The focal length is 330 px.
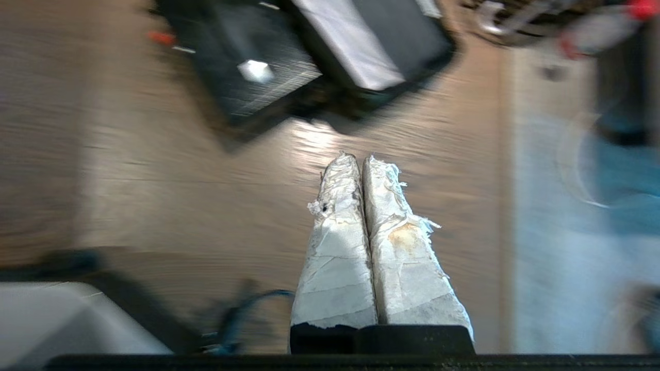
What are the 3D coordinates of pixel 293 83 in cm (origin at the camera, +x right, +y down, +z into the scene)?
(-6.0, -16.3, 51.5)

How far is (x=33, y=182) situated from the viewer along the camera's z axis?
582mm

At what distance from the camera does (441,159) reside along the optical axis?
708mm

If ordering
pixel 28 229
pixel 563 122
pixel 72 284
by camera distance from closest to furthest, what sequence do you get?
pixel 72 284 < pixel 28 229 < pixel 563 122

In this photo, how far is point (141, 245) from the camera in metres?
0.606

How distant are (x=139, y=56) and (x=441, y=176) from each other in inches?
25.14

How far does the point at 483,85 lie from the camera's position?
0.728 m

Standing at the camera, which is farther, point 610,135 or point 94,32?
point 610,135

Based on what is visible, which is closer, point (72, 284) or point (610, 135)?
point (72, 284)

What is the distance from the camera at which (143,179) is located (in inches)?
24.02

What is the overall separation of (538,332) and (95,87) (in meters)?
1.045

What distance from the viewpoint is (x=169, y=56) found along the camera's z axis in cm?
62.7

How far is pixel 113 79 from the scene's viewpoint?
1.999ft

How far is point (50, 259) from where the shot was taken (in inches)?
22.92

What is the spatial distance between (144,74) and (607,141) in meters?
1.022

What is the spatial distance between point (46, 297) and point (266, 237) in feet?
1.108

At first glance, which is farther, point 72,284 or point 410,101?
point 410,101

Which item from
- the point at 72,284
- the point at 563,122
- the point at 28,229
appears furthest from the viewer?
the point at 563,122

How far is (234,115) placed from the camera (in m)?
0.506

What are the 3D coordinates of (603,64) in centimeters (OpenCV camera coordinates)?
(64.4, -29.4, 78.4)

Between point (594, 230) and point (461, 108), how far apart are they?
436 mm

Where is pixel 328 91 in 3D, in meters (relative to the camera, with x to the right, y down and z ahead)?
(-0.006, -0.172, 0.593)

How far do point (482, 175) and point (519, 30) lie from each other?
0.335 meters
